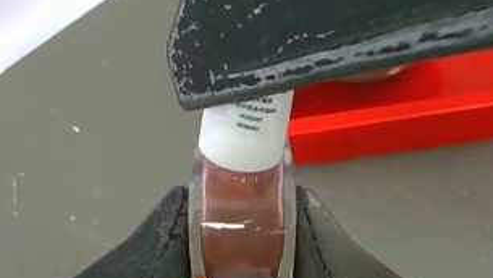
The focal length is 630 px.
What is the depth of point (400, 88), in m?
0.535
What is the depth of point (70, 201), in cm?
54.1
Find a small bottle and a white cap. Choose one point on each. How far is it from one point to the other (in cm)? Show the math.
Small bottle: at (243, 185), depth: about 11.9 cm
White cap: at (240, 136), depth: about 11.8 cm
Gap in the image plane: about 0.9 cm
Depth gap = 11.9 - 11.8 = 0.1 cm
Total distance = sqrt(gap in the image plane^2 + depth gap^2) = sqrt(0.9^2 + 0.1^2) = 0.9 cm
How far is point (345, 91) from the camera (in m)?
0.537
